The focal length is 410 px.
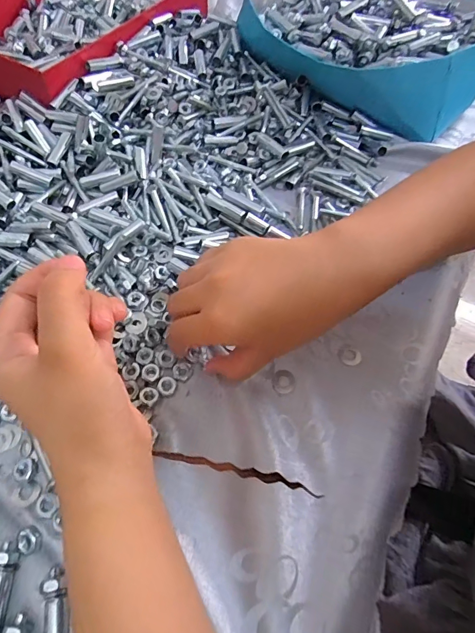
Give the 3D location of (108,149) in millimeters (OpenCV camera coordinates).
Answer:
(-128, -167, 370)

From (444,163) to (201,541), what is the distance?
30.6cm

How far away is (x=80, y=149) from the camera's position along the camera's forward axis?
1.230ft

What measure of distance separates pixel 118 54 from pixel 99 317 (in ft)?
1.158

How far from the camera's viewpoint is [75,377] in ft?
0.577

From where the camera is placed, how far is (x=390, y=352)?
326 mm

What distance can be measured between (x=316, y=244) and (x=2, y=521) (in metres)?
0.249

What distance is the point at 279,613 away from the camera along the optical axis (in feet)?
0.804

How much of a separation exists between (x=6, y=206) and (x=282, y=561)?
0.326m

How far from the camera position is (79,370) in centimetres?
17.7

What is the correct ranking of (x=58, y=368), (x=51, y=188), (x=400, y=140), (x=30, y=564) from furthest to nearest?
(x=400, y=140) > (x=51, y=188) > (x=30, y=564) > (x=58, y=368)

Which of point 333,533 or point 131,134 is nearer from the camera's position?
point 333,533

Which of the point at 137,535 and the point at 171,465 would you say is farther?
the point at 171,465

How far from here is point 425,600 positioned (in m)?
0.383

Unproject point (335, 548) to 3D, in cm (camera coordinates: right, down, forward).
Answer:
(5.4, 12.9, 26.4)

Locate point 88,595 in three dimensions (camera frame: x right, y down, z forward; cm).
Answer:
(-6.1, 10.8, 17.6)

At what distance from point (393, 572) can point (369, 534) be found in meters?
0.164

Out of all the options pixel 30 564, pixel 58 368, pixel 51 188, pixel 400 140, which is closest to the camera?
pixel 58 368

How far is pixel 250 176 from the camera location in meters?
0.390

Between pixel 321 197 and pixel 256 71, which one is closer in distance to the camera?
pixel 321 197

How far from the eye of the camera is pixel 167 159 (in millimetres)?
386

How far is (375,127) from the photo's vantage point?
0.436 m

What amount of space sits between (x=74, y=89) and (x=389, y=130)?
1.127 ft
